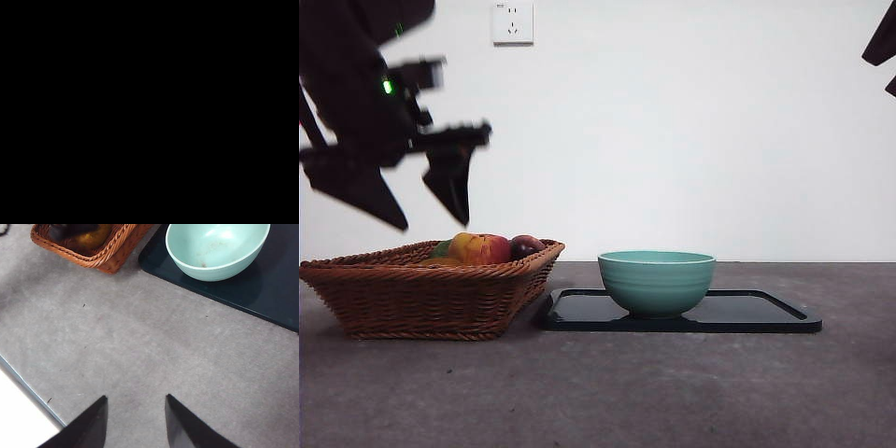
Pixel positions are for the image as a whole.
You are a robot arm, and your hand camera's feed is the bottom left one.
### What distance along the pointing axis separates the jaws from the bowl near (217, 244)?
The bowl near (217, 244): 10.7in.

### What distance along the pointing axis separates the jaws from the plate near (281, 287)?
The plate near (281, 287): 7.7in.

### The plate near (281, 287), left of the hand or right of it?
That's right.

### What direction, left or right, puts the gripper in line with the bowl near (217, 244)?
It's right for the bowl near (217, 244).

